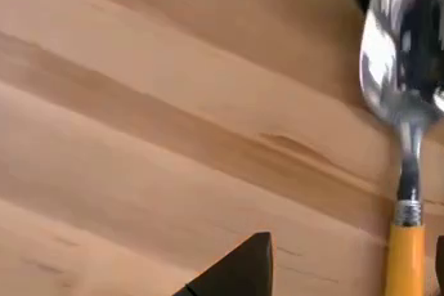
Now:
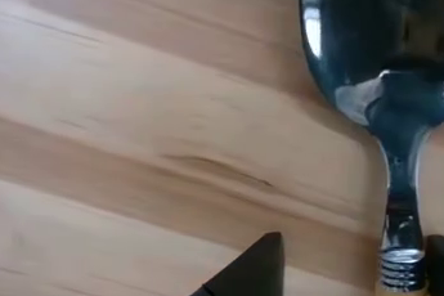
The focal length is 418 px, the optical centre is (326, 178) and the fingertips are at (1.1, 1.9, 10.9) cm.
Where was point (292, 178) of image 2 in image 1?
[338, 153]
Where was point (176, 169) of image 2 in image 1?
[267, 143]
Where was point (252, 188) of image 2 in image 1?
[312, 159]
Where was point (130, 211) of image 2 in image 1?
[232, 170]
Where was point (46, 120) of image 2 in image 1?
[192, 107]
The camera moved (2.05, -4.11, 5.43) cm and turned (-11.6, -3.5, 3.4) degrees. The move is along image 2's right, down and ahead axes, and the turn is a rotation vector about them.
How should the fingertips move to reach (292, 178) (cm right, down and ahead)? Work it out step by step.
In image 1: (338, 153)
Lens distortion: small
Without the rotation = (338, 153) rotated by (11.6, 3.5, -3.4) degrees = (360, 64)
Shift in y = 64 − 178 = -114 px
Pixels from centre = 64 − 178 = -114 px
Depth = (focal length × move down − pixels from centre × move ahead) ÷ shift = (418 × (-4.11) − (-114) × 5.43) ÷ (-114) = (-1717.98 − (-619.02)) ÷ (-114) = -1098.96 ÷ (-114) = 9.6 cm
Right of the camera = (x − centre x) × depth ÷ focal length = (292 − 326) × 9.6 ÷ 418 = -0.8 cm
Down from the camera = (y − centre y) × depth ÷ focal length = (178 − 178) × 9.6 ÷ 418 = 0.0 cm
From the fingertips = (right, down, depth) − fingertips = (-0.8, 0.0, 9.6) − (1.1, 1.9, 10.9) = (-1.9, -1.9, -1.3) cm
Between the fingers? no
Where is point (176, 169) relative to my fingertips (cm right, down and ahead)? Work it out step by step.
In image 1: (267, 143)
Lens distortion: small
Without the rotation = (267, 143) rotated by (11.6, 3.5, -3.4) degrees = (287, 59)
Shift in x = 287 − 176 = 111 px
Pixels from centre = 287 − 326 = -39 px
Depth = (focal length × move right − pixels from centre × move ahead) ÷ shift = (418 × 2.05 − (-39) × 5.43) ÷ 111 = (856.9 − (-211.77)) ÷ 111 = 1068.67 ÷ 111 = 9.6 cm
Right of the camera = (x − centre x) × depth ÷ focal length = (176 − 326) × 9.6 ÷ 418 = -3.4 cm
Down from the camera = (y − centre y) × depth ÷ focal length = (169 − 178) × 9.6 ÷ 418 = -0.2 cm
From the fingertips = (right, down, depth) − fingertips = (-3.4, -0.2, 9.6) − (1.1, 1.9, 10.9) = (-4.5, -2.1, -1.3) cm
Between the fingers? no
